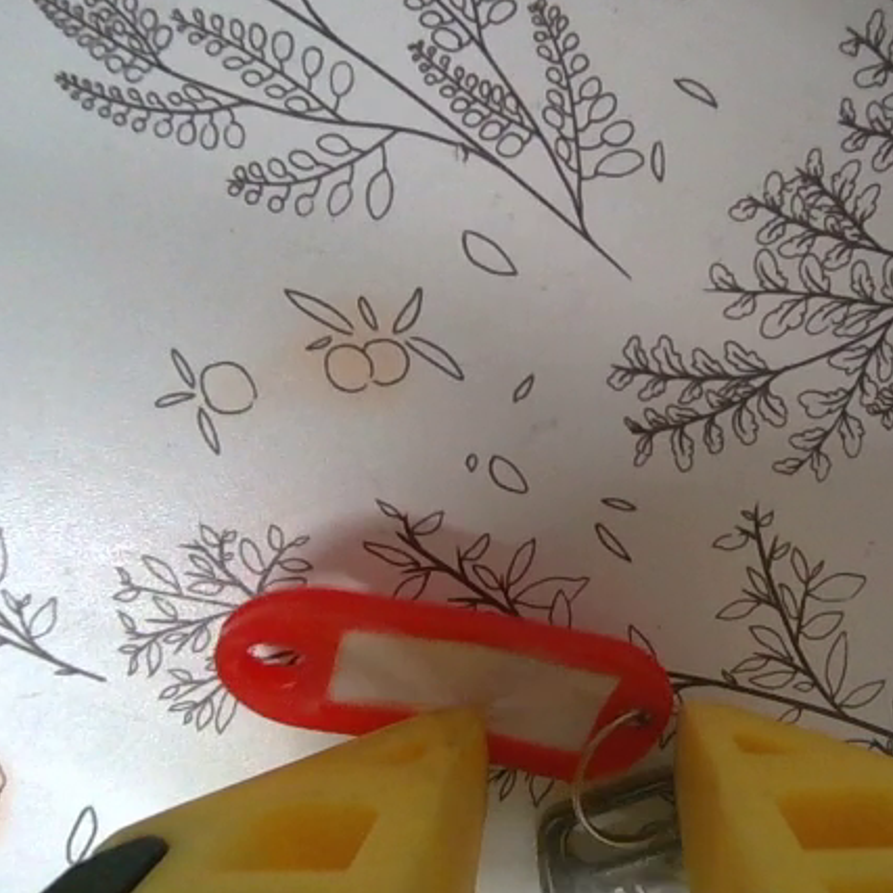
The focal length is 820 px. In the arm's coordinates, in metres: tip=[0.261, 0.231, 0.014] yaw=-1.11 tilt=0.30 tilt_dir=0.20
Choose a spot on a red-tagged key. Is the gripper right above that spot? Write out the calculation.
Red-tagged key: at (609, 877)
Where the gripper would land: (581, 743)
Error right in the image ~ 0.003 m
Error up in the image ~ -0.019 m
Image right, in the arm's axes = (cos(yaw), sin(yaw)) = (cos(-1.11), sin(-1.11)) = (0.445, -0.896)
Image up, in the arm's axes = (-sin(yaw), cos(yaw)) = (0.896, 0.445)
Move = error right * image right + error up * image up = 0.003 * (0.445, -0.896) + (-0.019) * (0.896, 0.445) = (-0.016, -0.011) m
Goal = tip + move = (0.261, 0.231) + (-0.016, -0.011) = (0.245, 0.220) m
Length of the move = sqrt((-0.016)**2 + (-0.011)**2) = 0.019 m
Lined up (within 0.02 m)? 0.019 < 0.02, so yes
